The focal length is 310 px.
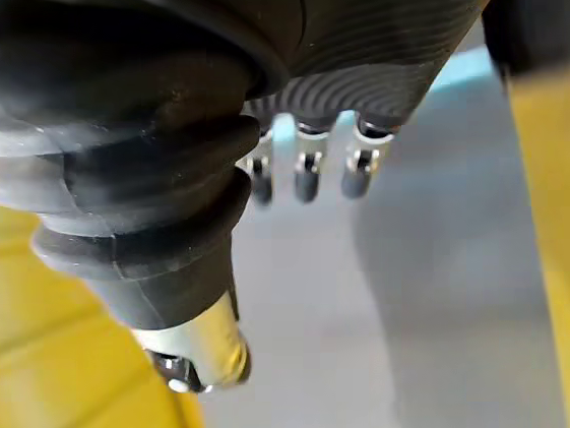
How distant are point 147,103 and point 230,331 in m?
0.07

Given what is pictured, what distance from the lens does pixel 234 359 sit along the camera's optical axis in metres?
0.09

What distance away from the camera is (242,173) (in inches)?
3.03

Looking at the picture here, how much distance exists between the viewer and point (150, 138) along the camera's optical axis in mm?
51

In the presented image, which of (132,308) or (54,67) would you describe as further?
(132,308)

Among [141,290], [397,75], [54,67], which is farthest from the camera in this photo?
[397,75]

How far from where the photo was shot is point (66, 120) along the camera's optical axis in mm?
43

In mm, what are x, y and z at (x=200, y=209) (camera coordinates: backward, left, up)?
(-62, 17, 1)

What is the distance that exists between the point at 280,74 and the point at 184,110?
23 mm

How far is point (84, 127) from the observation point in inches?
1.79

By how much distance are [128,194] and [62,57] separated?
0.068ft

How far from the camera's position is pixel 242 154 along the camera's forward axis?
6.9cm

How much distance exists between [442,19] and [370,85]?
0.03 meters

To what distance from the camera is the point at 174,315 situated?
0.07 m

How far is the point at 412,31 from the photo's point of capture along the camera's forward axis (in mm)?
75

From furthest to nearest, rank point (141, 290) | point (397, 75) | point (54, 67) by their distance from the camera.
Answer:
1. point (397, 75)
2. point (141, 290)
3. point (54, 67)

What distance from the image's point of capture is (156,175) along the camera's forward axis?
0.05 m

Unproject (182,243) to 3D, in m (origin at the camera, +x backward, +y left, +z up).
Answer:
(-0.059, 0.020, -0.006)

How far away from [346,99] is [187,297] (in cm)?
7.9

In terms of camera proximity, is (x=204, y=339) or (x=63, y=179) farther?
(x=204, y=339)

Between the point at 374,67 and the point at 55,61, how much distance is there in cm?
7.5

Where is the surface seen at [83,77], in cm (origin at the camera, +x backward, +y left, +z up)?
(-4.1, 2.7, 1.8)
